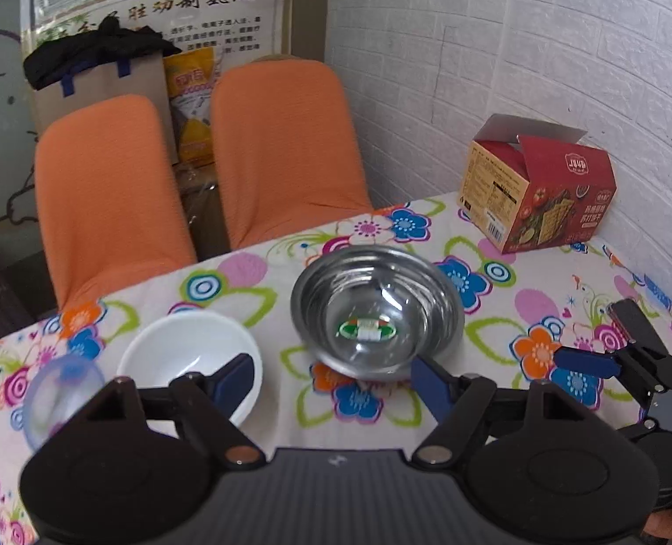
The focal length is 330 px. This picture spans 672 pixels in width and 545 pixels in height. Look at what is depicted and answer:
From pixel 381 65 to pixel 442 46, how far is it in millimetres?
254

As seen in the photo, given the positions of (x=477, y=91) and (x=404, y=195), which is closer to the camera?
(x=477, y=91)

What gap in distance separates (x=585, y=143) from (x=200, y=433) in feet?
2.024

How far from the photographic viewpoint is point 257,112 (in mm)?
681

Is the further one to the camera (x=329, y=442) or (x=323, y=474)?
(x=329, y=442)

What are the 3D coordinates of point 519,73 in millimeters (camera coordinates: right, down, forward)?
(344, -379, 461)

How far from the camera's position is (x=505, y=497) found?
0.136 ft

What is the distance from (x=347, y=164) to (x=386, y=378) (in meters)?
0.706

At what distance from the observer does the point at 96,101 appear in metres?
0.637

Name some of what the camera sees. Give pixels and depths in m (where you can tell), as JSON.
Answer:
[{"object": "translucent blue bowl", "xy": [59, 394]}, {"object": "steel bowl", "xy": [376, 321], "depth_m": 0.304}, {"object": "white bowl", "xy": [189, 360], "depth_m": 0.250}]

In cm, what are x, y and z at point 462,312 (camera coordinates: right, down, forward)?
(10.6, 3.3, 26.1)

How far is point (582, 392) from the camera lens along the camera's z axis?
243mm

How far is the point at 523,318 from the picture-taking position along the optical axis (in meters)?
0.313

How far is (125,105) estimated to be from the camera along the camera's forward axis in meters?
0.516

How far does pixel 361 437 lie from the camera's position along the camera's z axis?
225 millimetres

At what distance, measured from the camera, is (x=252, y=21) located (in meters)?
0.854

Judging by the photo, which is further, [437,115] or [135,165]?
[437,115]

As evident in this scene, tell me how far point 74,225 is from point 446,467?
0.804 meters
